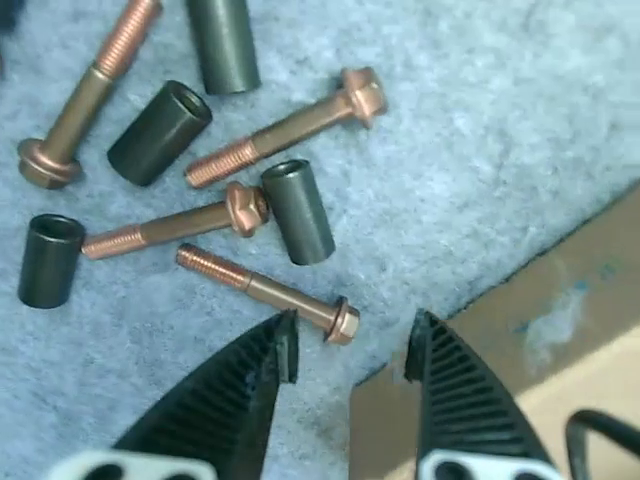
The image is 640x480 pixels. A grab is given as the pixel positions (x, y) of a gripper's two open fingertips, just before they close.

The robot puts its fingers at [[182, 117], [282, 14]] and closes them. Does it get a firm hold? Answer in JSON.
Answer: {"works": false, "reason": "finger_hits_object"}

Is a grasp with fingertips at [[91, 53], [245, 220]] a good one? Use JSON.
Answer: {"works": false, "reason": "blocked"}

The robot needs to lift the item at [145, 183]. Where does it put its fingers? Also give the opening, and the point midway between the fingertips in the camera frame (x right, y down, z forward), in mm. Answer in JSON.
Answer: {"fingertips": [[102, 191], [235, 67]], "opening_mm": 68, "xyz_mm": [-57, -37, 155]}

